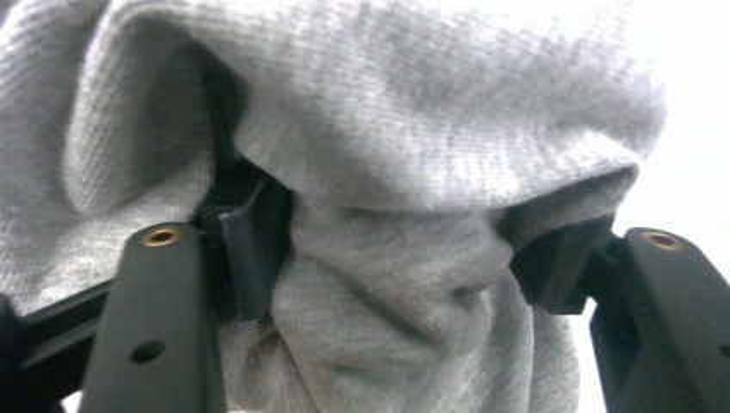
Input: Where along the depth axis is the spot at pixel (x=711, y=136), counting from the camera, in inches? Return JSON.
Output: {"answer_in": 7.4}
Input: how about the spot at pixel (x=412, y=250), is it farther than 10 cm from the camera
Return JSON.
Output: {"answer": false}
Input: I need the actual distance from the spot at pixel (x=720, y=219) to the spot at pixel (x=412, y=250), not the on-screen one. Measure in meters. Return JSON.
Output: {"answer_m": 0.191}
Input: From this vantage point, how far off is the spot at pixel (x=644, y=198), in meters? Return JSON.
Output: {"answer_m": 0.174}
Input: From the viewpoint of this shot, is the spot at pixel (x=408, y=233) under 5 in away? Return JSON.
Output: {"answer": true}
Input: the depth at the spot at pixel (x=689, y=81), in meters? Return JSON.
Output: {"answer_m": 0.195}
